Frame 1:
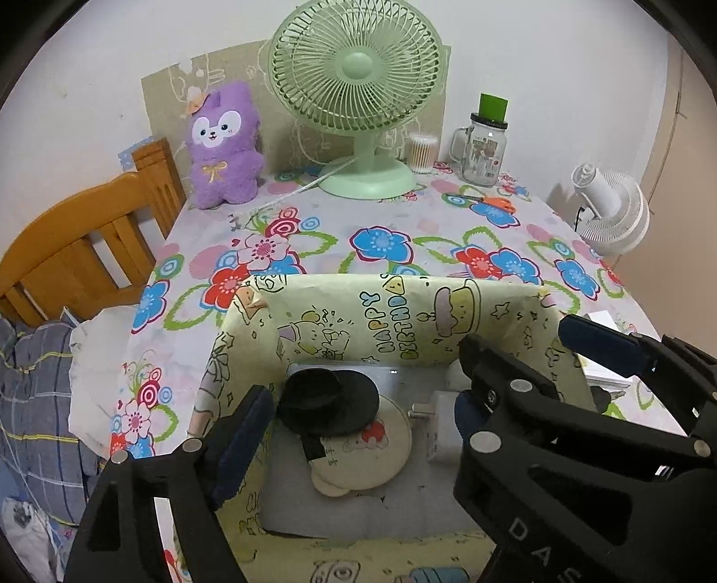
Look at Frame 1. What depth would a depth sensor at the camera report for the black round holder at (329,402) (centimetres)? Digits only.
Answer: 16.7
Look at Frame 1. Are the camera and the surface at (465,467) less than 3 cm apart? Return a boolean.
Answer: False
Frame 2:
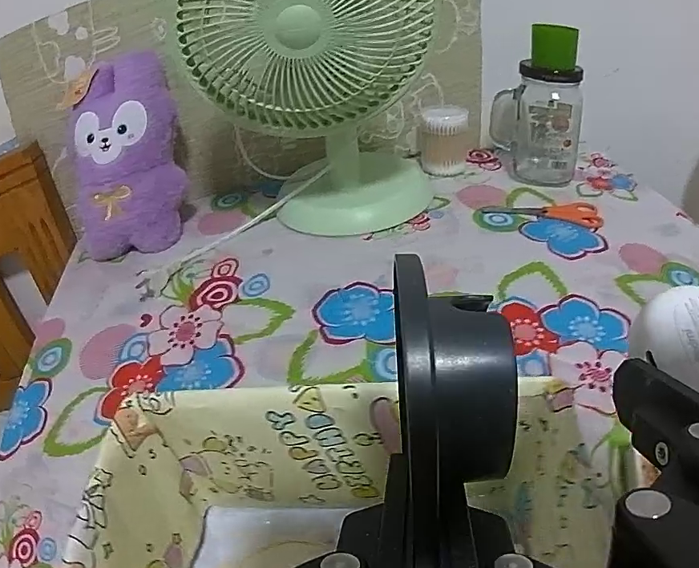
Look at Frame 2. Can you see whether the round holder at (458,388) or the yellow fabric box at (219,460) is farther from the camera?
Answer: yellow fabric box
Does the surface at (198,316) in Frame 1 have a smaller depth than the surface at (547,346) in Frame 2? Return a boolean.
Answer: True
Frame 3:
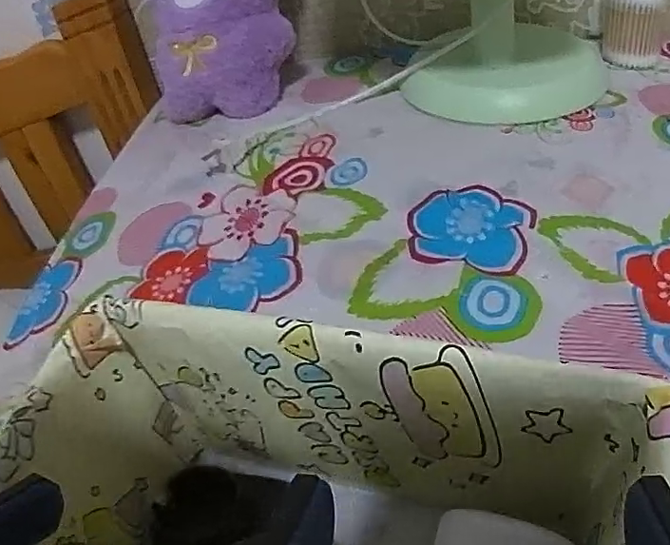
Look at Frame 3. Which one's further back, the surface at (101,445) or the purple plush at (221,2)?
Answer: purple plush at (221,2)
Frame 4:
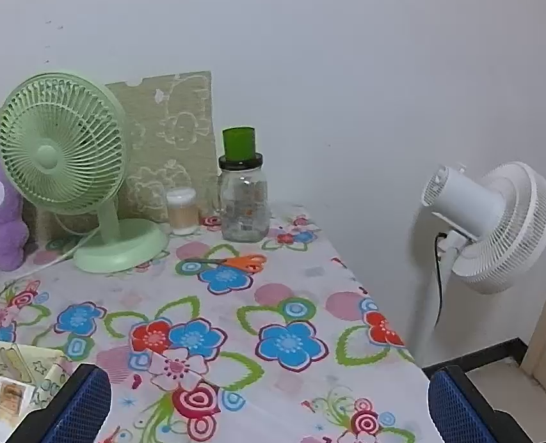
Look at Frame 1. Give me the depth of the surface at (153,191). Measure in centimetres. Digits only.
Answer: 40.6
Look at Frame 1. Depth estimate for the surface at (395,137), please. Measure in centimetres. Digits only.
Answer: 52.0
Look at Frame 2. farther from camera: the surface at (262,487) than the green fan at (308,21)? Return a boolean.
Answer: False
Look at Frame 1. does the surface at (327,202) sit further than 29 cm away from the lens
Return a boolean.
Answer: True
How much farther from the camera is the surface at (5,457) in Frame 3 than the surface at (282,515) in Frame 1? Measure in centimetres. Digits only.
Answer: 3.0
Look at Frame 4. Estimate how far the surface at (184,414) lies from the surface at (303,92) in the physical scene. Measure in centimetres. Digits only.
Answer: 59.6
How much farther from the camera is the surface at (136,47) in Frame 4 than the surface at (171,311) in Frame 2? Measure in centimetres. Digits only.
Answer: 21.0
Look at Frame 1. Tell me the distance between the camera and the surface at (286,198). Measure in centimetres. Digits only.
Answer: 42.8
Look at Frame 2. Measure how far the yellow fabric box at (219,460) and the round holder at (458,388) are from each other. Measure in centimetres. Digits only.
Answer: 17.1
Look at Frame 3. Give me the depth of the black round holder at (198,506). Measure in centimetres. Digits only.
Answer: 20.9
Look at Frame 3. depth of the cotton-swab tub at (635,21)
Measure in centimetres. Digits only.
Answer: 41.7
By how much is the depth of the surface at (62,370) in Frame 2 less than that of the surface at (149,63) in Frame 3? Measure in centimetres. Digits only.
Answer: 22.2
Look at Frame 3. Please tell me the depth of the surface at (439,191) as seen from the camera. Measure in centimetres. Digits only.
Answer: 35.6
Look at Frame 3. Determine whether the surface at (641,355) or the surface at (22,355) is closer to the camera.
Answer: surface at (641,355)
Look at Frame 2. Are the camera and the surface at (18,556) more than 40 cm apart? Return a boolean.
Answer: False
